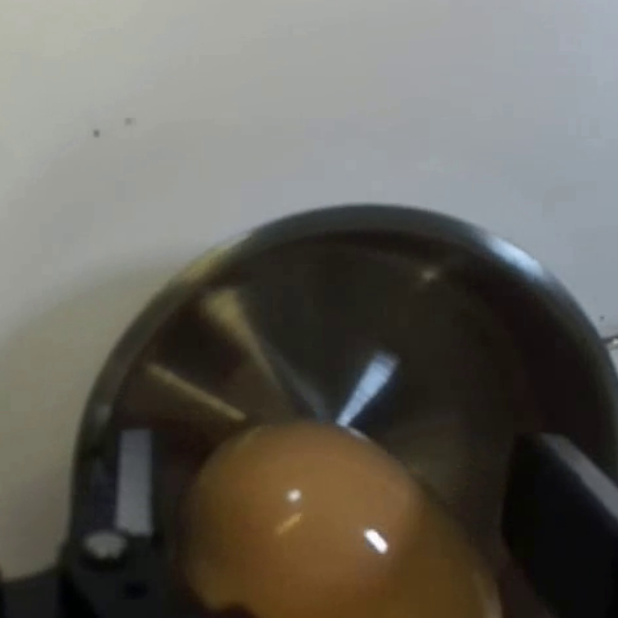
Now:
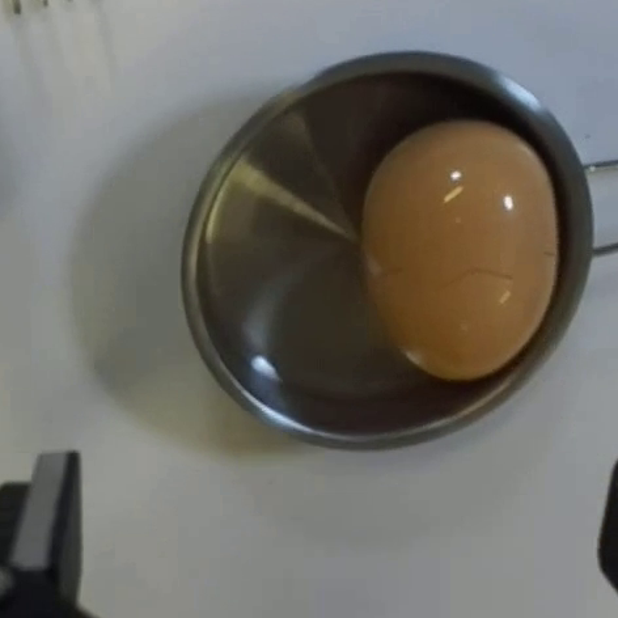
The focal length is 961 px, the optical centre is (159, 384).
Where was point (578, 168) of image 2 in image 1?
[598, 341]
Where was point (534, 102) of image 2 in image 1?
[533, 265]
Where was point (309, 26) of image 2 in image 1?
[237, 174]
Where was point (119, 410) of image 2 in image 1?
out of view
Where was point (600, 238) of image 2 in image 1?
out of view
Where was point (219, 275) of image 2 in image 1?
hidden
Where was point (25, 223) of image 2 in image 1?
out of view
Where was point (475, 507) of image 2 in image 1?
out of view
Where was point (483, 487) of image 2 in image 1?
out of view
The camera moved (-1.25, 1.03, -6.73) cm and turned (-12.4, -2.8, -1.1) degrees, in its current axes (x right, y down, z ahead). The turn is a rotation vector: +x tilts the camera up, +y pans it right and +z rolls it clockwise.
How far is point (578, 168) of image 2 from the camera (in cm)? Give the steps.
Match in image 1: (598, 341)
Lens distortion: small
Corrected for the turn = (598, 341) rotated by (12.4, 2.8, 1.1) degrees = (675, 133)
Parallax in x = 675 - 578 = 97 px
Pixels from centre = 675 - 159 = 516 px
Depth = (focal length * move right - pixels from centre * move ahead) / parallax = (961 * (-1.25) - 516 * (-6.73)) / 97 = (-1201.25 - (-3472.68)) / 97 = 2271.43 / 97 = 23.4 cm
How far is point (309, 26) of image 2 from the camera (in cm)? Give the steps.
Match in image 1: (237, 174)
Lens distortion: small
Corrected for the turn = (237, 174) rotated by (12.4, 2.8, 1.1) degrees = (299, -58)
Parallax in y = -58 - 26 = -84 px
Pixels from centre = -58 - 384 = -442 px
Depth = (focal length * move down - pixels from centre * move ahead) / parallax = (961 * 1.03 - (-442) * (-6.73)) / (-84) = (989.83 - 2974.66) / (-84) = -1984.83 / (-84) = 23.6 cm
